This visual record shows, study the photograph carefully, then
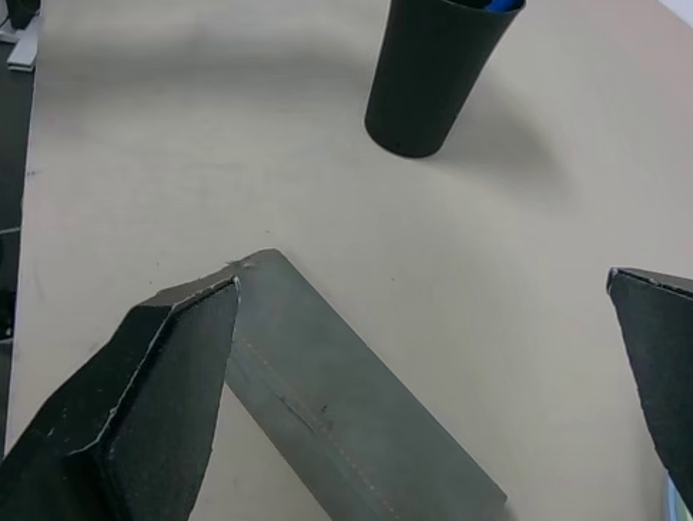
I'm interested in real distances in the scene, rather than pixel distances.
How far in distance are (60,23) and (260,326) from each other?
0.289m

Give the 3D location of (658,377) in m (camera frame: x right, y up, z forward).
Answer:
(0.049, -0.018, 0.087)

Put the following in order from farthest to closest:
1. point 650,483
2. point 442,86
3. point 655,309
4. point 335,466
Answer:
point 442,86 → point 650,483 → point 335,466 → point 655,309

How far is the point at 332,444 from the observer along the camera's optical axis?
0.693ft

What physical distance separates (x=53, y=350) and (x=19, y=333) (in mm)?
17

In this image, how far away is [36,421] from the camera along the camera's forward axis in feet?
0.207

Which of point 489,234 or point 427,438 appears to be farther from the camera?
point 489,234

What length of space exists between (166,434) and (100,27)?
39.6 cm

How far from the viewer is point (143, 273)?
27.1cm

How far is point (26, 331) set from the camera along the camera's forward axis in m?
0.241

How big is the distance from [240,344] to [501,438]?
0.127m

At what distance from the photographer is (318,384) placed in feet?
0.741

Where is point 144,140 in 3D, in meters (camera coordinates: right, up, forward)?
(-0.118, 0.070, 0.327)

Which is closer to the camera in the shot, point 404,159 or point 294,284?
point 294,284

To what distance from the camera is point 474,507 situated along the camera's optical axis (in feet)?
0.687

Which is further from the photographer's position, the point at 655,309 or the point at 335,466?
the point at 335,466

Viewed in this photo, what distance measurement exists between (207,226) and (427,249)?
0.124 m

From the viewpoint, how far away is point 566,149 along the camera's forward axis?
0.428m

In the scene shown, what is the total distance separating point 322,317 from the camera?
0.247 metres

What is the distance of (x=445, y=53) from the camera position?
0.306 meters

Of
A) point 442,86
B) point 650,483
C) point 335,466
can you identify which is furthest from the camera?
point 442,86

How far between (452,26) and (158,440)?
27.5 cm

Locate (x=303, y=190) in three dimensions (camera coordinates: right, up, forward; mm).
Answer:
(-26, 41, 331)
